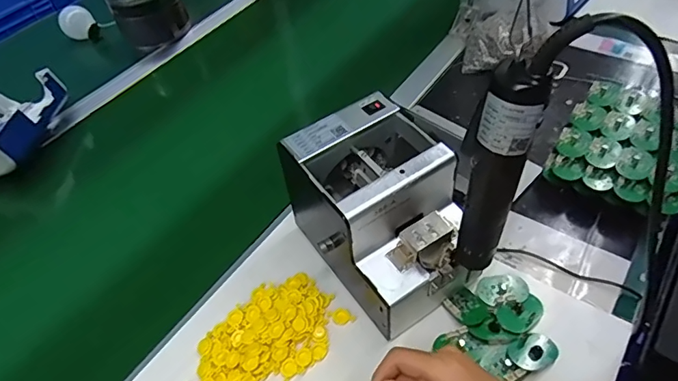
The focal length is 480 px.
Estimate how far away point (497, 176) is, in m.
0.347
